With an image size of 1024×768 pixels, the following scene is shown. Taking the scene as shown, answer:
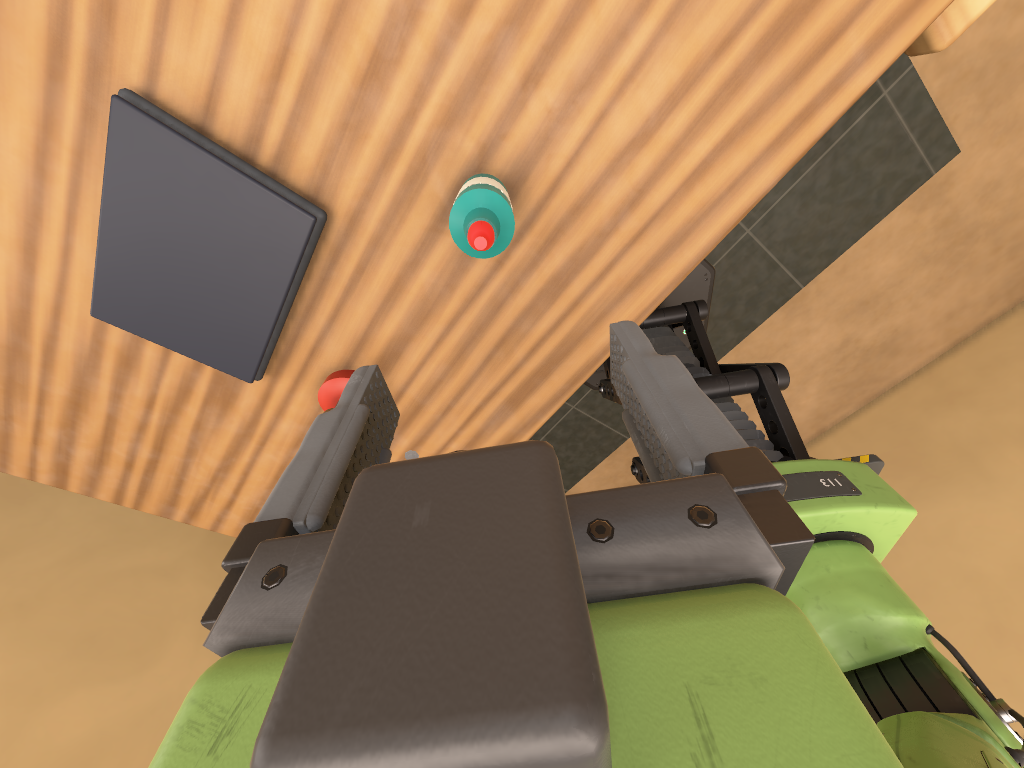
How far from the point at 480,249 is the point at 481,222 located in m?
0.03

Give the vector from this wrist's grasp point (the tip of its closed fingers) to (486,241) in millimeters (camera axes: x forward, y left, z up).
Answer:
(127, 14, 104)

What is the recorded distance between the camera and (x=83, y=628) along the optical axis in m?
1.19

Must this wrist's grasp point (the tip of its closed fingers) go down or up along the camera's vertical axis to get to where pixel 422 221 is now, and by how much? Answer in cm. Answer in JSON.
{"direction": "up", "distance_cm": 19.2}

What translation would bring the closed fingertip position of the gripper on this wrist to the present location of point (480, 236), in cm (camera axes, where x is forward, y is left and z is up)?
(12.5, 1.8, 10.7)

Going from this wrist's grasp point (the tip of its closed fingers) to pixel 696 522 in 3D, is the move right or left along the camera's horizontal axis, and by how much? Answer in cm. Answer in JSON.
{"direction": "right", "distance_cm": 3.8}

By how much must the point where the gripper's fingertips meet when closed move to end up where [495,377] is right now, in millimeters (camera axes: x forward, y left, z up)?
(425, 20, 5)

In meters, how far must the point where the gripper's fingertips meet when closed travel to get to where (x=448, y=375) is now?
0.43

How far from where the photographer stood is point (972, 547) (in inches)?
50.40

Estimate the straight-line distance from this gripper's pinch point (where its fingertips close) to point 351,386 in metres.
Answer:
0.06

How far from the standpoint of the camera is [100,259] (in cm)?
42.3

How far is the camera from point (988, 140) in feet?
3.72

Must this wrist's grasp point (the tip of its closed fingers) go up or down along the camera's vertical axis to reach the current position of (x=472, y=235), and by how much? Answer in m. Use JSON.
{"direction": "up", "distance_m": 0.112}

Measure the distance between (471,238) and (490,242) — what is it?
15mm

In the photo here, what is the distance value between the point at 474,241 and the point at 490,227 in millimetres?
23

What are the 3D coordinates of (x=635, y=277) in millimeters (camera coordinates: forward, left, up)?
(502, -167, 144)

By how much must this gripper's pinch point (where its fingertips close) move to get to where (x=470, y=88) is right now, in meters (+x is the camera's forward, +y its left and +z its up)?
(0.221, 0.036, 0.297)

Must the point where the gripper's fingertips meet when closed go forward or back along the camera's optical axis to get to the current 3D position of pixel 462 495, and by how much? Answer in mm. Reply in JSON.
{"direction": "back", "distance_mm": 108}

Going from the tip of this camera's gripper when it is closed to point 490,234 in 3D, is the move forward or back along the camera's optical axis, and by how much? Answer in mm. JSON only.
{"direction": "forward", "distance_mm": 137}

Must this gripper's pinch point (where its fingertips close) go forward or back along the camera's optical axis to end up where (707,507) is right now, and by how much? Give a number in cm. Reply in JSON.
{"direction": "back", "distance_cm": 9.2}
